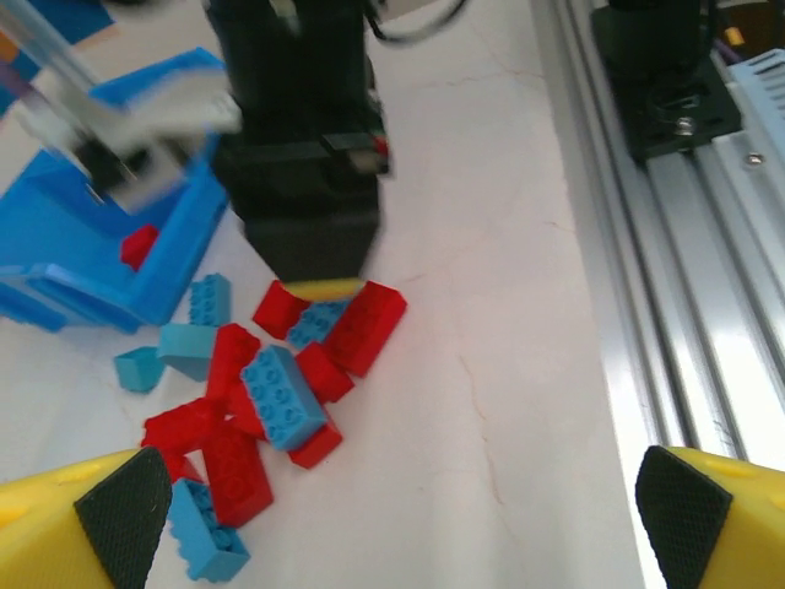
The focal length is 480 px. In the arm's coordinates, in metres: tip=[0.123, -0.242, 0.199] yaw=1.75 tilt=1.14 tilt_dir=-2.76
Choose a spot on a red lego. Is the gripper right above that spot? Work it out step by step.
Red lego: at (372, 315)
Where the gripper would land: (561, 580)
Error right in the image ≈ -0.090 m
Error up in the image ≈ 0.164 m
Image right, in the arm's axes = (cos(yaw), sin(yaw)) = (cos(1.75), sin(1.75)) = (-0.178, 0.984)
Image up, in the arm's axes = (-sin(yaw), cos(yaw)) = (-0.984, -0.178)
Move = error right · image right + error up · image up = -0.090 · (-0.178, 0.984) + 0.164 · (-0.984, -0.178) = (-0.145, -0.118) m
New position = tip + move = (0.123, -0.242) + (-0.145, -0.118) = (-0.022, -0.360) m
Length of the move = √((-0.145)² + (-0.118)²) = 0.187 m
Lined up (within 0.02 m)? 0.187 ≥ 0.02, so no
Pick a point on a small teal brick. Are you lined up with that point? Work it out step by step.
Small teal brick: at (290, 411)
Where the gripper would land: (561, 580)
Error right in the image ≈ -0.134 m
Error up in the image ≈ 0.093 m
Image right, in the arm's axes = (cos(yaw), sin(yaw)) = (cos(1.75), sin(1.75)) = (-0.178, 0.984)
Image up, in the arm's axes = (-sin(yaw), cos(yaw)) = (-0.984, -0.178)
Move = error right · image right + error up · image up = -0.134 · (-0.178, 0.984) + 0.093 · (-0.984, -0.178) = (-0.068, -0.148) m
New position = tip + move = (0.123, -0.242) + (-0.068, -0.148) = (0.055, -0.390) m
Length of the move = √((-0.068)² + (-0.148)²) = 0.163 m
Lined up (within 0.02 m)? 0.163 ≥ 0.02, so no
